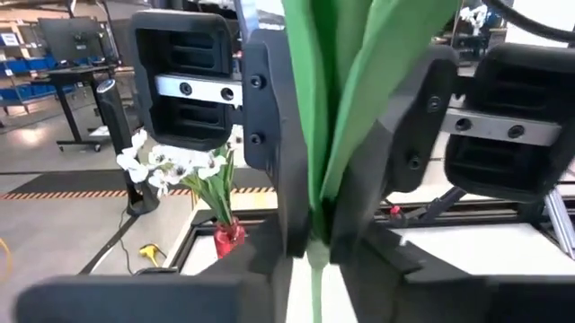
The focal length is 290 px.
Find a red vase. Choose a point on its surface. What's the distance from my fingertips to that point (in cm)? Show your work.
Where the fingertips would meet: at (317, 215), depth ~ 11.0 cm
Red vase: at (230, 233), depth ~ 45.6 cm
Forward = object depth - fingertip depth = 45.6 - 11.0 = 34.6 cm
Right of the fingertips ~ -10.4 cm
Down from the fingertips ~ 9.0 cm
Total distance = sqrt(forward**2 + right**2 + down**2) = sqrt(34.6**2 + (-10.4)**2 + 9.0**2) = 37.2 cm
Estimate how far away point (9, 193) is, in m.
2.630
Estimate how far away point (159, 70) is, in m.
0.138
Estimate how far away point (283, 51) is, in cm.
10.4
